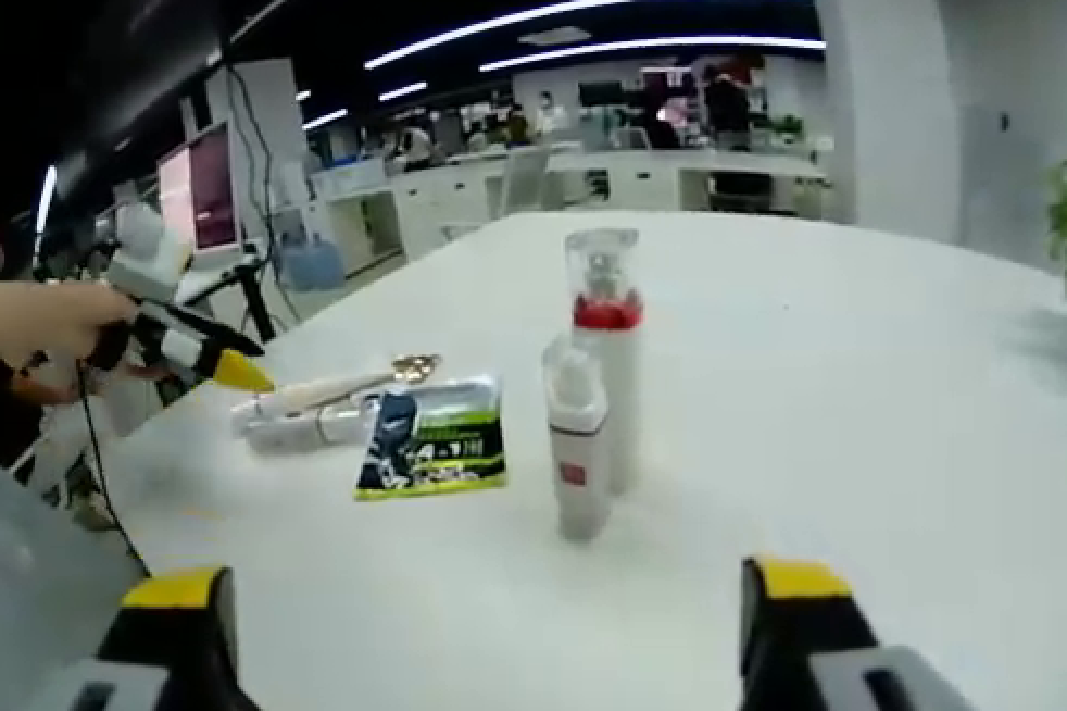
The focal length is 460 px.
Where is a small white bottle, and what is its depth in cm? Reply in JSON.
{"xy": [574, 394], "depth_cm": 22.2}
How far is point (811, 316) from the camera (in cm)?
44.2
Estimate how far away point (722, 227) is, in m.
0.825
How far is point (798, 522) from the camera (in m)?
0.224
